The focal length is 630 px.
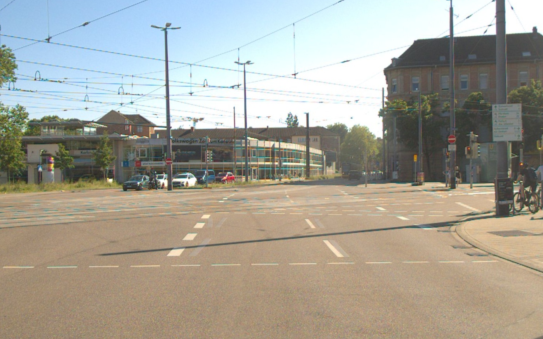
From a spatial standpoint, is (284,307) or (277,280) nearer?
(284,307)

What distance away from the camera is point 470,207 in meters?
26.7

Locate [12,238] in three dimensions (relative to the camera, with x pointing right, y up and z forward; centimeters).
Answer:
(-623, -158, 1496)

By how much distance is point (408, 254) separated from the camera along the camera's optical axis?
490 inches

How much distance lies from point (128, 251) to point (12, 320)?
6032 mm

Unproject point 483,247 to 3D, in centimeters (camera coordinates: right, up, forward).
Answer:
(464, -163, 1379)

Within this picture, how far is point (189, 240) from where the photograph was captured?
48.9 ft

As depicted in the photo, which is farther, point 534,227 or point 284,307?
point 534,227

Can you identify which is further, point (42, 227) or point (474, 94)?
point (474, 94)

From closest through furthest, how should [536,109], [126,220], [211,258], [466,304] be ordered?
[466,304], [211,258], [126,220], [536,109]

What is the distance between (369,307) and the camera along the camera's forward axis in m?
7.37

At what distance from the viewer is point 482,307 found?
746cm

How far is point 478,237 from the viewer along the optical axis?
15433 millimetres

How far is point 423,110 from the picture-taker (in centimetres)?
7901

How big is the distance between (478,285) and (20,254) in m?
8.52

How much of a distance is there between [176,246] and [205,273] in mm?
3735

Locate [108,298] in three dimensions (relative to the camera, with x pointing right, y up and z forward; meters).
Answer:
(-2.06, -1.56, 7.87)

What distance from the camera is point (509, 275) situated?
9.97 meters

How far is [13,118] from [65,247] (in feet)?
228

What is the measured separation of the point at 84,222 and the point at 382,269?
1169cm

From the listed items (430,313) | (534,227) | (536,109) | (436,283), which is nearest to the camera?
(430,313)

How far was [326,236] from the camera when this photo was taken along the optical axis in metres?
15.8

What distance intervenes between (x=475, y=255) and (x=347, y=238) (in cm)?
355
